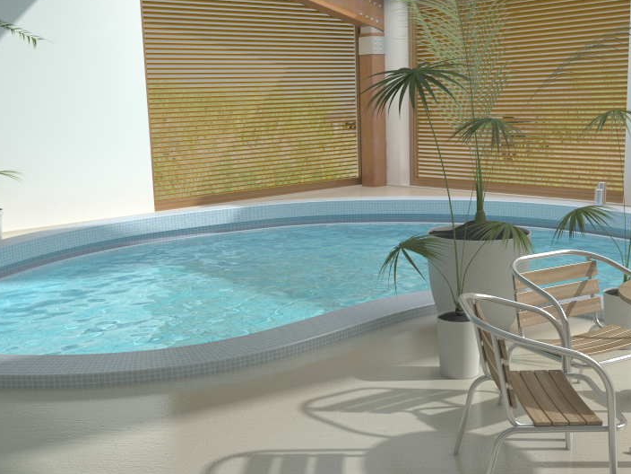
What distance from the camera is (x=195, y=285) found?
308 inches

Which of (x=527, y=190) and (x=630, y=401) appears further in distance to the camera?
(x=527, y=190)

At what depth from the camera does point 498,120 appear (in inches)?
161

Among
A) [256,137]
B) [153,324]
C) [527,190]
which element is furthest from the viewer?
[256,137]

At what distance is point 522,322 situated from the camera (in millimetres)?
3768

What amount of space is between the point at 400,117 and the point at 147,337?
26.4 feet

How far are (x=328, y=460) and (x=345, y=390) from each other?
2.67 feet

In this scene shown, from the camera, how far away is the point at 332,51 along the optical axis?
13.6 meters

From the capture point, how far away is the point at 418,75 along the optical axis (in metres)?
3.86

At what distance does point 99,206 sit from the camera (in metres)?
10.6

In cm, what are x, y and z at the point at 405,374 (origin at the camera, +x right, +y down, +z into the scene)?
(50, 76, 441)

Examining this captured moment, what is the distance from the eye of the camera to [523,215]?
10.5 m

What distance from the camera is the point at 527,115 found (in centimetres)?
1188

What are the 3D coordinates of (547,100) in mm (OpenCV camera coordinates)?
(3373, -1988, 11575)

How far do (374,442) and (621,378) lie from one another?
1.54 meters

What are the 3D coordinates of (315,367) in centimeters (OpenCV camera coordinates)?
(0, 75, 458)

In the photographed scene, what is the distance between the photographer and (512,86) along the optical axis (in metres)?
12.0

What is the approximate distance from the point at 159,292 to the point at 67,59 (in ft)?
13.3

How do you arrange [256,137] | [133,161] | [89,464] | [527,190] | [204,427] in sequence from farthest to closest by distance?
[256,137] > [527,190] > [133,161] > [204,427] > [89,464]

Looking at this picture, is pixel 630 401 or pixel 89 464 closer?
pixel 89 464

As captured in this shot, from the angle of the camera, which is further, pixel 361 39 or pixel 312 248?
pixel 361 39

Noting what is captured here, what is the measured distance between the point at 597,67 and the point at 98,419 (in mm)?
9142

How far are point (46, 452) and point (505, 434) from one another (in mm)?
2054
